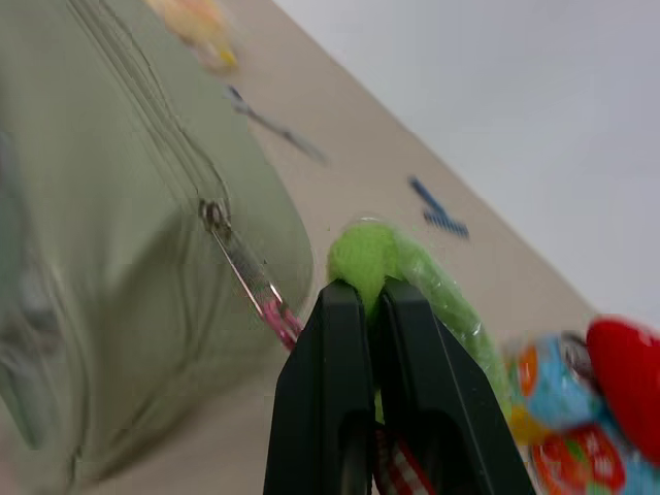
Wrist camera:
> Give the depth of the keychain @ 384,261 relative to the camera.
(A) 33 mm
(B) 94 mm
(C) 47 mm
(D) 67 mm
(B)
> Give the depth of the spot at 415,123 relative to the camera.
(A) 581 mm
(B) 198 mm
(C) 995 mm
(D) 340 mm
(A)
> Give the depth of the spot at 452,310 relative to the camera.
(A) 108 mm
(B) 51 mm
(A)
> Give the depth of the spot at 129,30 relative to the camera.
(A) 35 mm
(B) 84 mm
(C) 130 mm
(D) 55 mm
(C)
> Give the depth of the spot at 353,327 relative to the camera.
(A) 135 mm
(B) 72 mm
(B)
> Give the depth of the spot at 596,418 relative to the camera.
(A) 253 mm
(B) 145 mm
(A)
